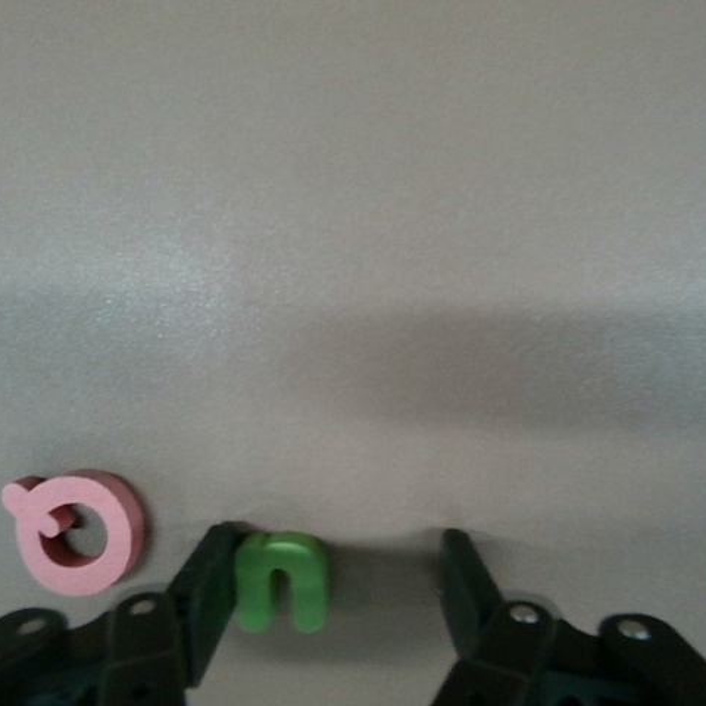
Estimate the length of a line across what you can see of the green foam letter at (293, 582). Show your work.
Actual size ≈ 2.4 cm
Edge pixels: (236, 582), (327, 582)
Apparent size = 327 - 236 = 91 px
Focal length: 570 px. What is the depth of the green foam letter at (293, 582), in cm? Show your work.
Depth = focal length * actual size / apparent size = 570 * 2.4 / 91 = 15.0 cm
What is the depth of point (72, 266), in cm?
15.4
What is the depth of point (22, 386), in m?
0.157
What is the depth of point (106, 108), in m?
0.151
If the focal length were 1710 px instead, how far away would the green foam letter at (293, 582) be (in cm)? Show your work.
Depth = focal length * actual size / apparent size = 1710 * 2.4 / 91 = 45.1 cm
